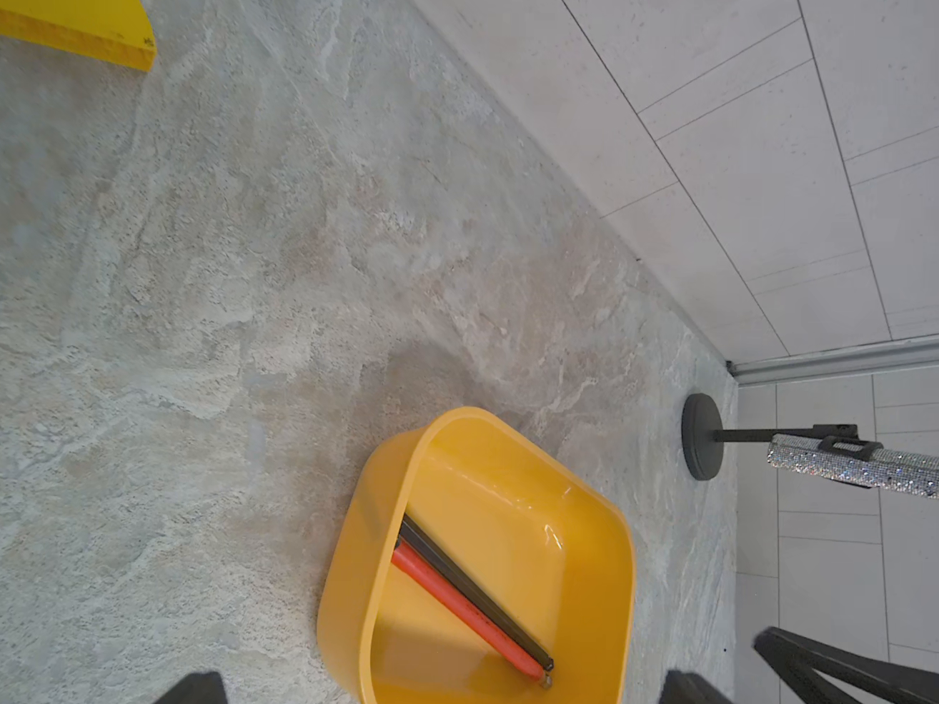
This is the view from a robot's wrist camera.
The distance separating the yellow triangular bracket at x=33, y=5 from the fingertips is 27 centimetres.
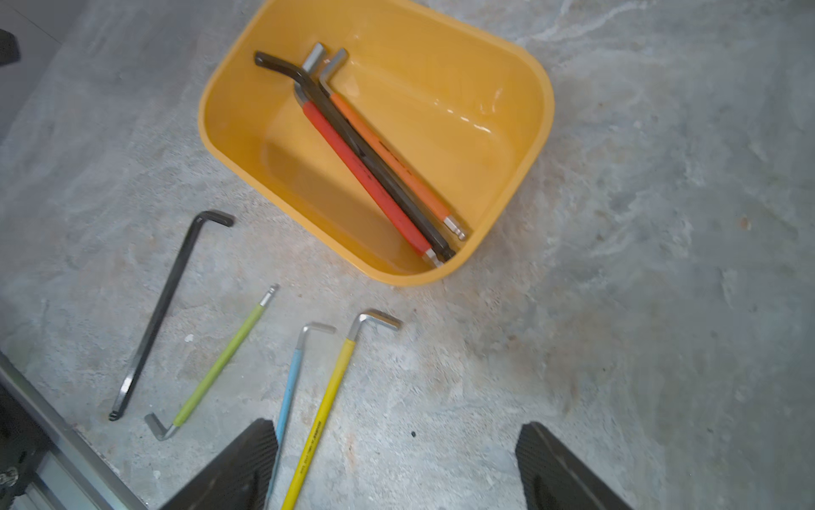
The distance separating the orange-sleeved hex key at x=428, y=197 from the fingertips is 17 centimetres.
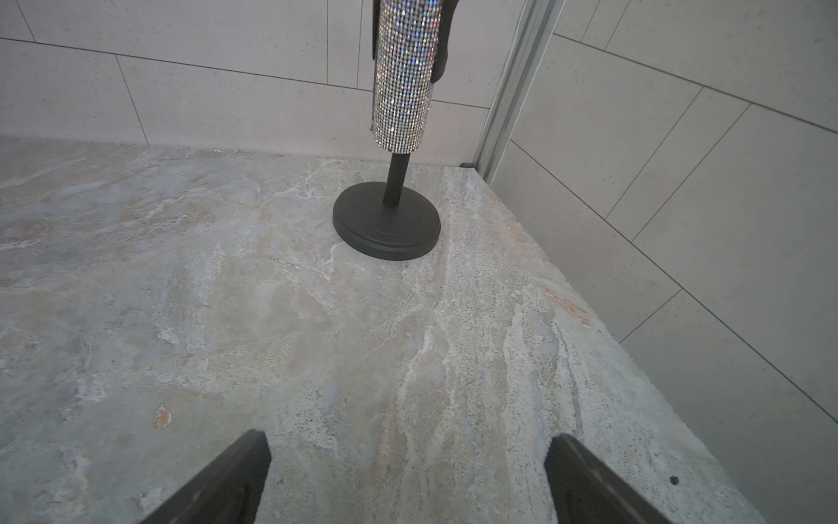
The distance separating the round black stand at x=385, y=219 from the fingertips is 23 centimetres.
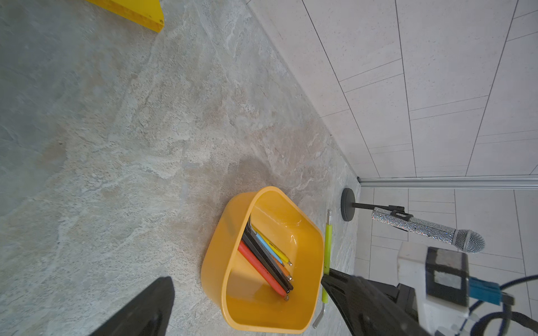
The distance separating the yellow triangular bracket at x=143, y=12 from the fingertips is 25 centimetres.
